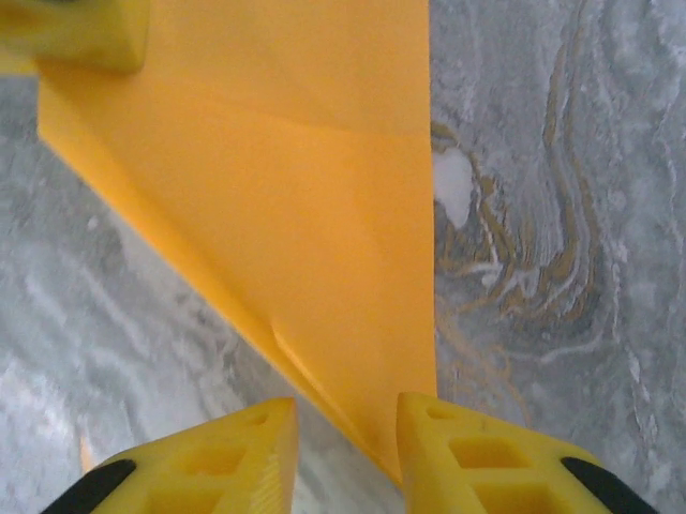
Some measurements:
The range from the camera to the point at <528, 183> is 12 cm.
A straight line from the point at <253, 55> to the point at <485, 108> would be 6 cm long.
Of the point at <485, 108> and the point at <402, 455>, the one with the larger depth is the point at <485, 108>.
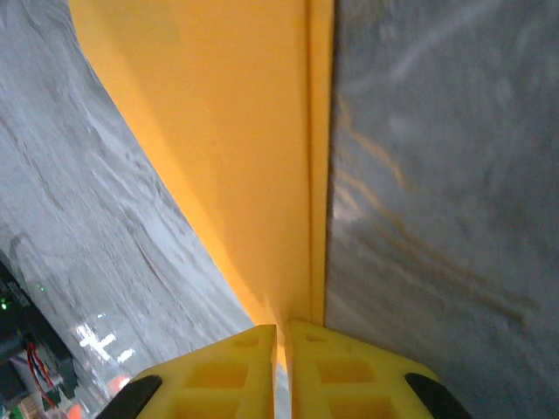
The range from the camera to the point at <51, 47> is 13 cm.
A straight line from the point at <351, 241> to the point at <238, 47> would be 5 cm long.
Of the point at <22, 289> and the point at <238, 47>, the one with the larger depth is the point at <22, 289>.
